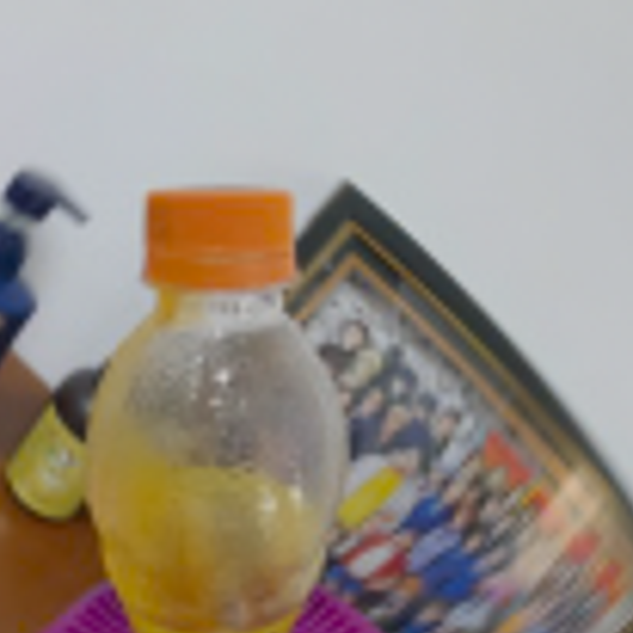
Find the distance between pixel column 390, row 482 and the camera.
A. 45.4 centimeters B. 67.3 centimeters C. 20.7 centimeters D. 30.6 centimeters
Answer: A
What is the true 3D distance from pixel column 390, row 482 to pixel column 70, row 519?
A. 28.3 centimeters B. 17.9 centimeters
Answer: A
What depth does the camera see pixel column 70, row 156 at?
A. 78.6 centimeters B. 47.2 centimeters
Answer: B
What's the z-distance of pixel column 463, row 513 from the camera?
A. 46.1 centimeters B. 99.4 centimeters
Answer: A
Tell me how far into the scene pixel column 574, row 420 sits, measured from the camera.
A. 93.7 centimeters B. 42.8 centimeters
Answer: B
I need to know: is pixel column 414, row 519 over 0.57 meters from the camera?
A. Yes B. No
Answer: B
